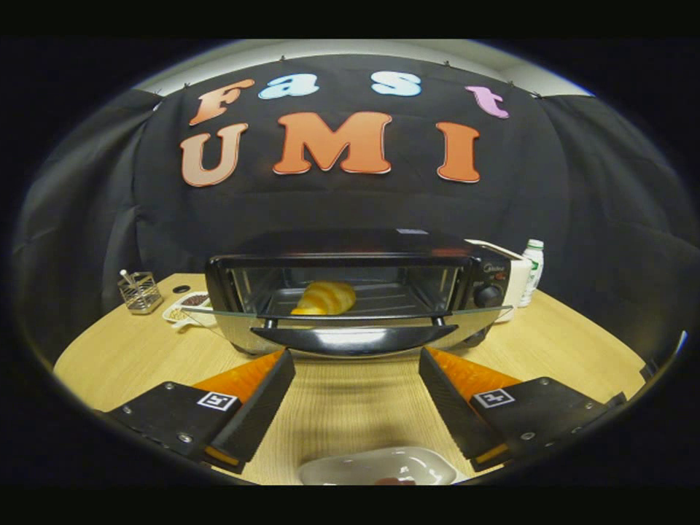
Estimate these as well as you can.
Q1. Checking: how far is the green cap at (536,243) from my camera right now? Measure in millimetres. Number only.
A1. 398

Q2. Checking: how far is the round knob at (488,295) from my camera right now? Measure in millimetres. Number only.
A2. 232

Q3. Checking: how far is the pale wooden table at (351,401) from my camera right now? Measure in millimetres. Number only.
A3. 225

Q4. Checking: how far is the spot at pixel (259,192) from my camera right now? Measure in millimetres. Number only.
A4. 765

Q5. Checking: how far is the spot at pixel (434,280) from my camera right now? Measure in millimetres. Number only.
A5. 326

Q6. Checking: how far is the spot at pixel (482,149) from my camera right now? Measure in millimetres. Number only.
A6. 693

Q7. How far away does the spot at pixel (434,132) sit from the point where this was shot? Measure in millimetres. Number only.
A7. 680

